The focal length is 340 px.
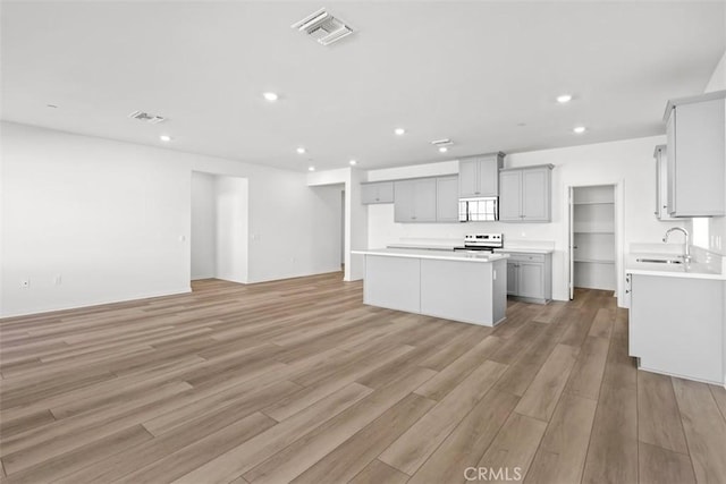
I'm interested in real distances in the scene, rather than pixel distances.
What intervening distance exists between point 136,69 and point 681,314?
5194 millimetres

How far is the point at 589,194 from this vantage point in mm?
6742

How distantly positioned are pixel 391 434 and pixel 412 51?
281 cm

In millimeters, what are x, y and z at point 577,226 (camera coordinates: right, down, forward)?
(4385, -324, 6926)

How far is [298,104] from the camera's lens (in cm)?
396

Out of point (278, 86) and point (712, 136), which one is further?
point (278, 86)

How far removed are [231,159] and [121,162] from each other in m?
2.00

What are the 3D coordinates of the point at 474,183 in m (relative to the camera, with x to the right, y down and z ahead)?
(2.13, -1.13, 6.48)

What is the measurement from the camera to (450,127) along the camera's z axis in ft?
15.8

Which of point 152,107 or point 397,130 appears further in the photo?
point 397,130

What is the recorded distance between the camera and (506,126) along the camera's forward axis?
4715 millimetres

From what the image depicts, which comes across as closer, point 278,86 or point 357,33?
point 357,33

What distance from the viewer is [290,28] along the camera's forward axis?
246 cm

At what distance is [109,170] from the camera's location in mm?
5613

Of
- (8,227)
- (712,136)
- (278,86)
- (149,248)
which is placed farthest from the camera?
(149,248)

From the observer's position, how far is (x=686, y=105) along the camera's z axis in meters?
2.73

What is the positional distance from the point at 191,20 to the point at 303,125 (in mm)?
2407

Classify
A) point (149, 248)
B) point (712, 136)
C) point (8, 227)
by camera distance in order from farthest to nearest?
point (149, 248)
point (8, 227)
point (712, 136)

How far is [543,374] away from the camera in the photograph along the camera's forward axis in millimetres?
2873

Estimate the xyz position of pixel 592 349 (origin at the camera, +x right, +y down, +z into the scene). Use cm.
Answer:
(235, 110, 347)

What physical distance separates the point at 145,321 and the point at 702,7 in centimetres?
617

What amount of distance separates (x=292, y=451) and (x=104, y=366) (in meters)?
2.26

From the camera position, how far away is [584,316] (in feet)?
15.6
